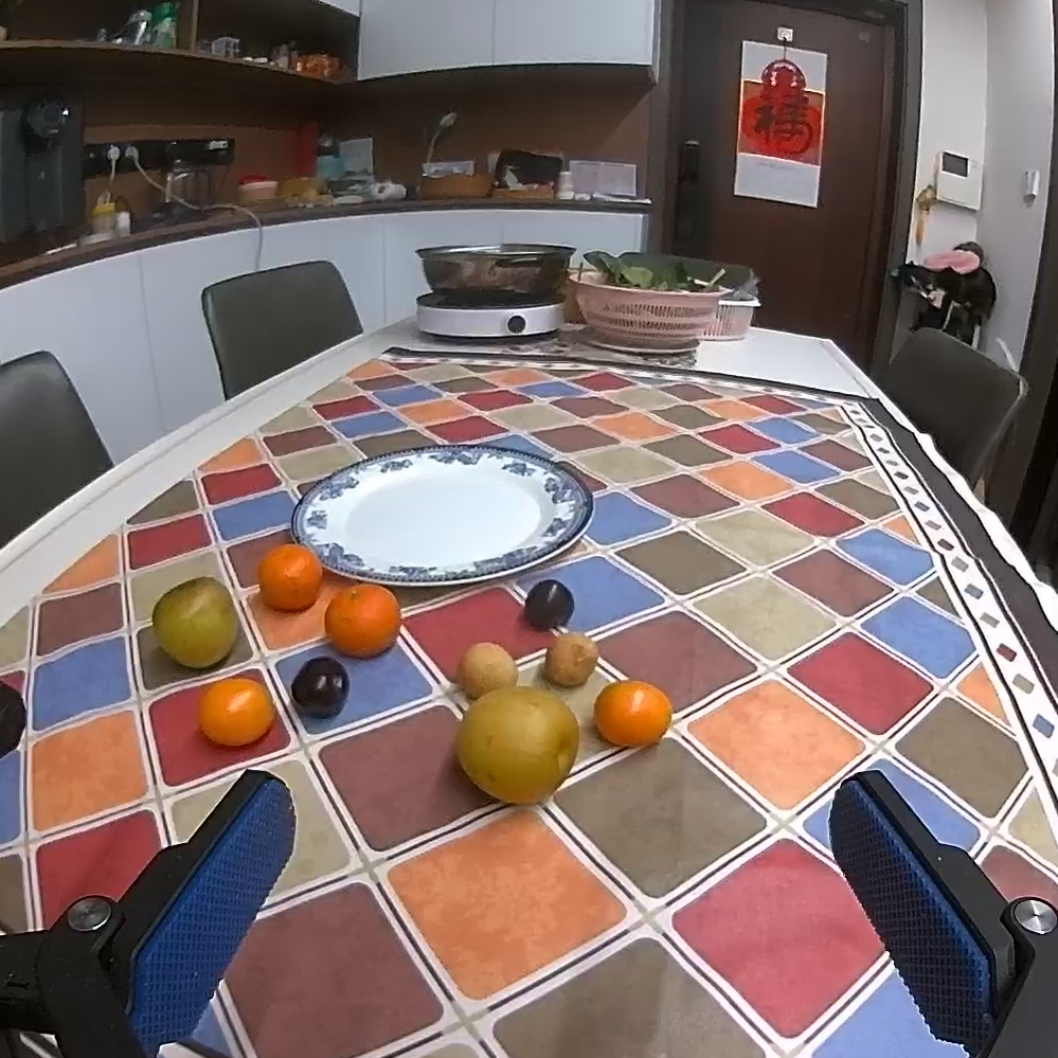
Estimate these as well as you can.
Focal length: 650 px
Nudge the green pear at (x=194, y=623) a little leftward in the picture: are the yellow pear at (x=519, y=745) and the green pear at (x=194, y=623) then closer together or further apart?
further apart

Which side edge of the image does the yellow pear at (x=519, y=745) manage to be nearer to than the green pear at (x=194, y=623), right or left?
right

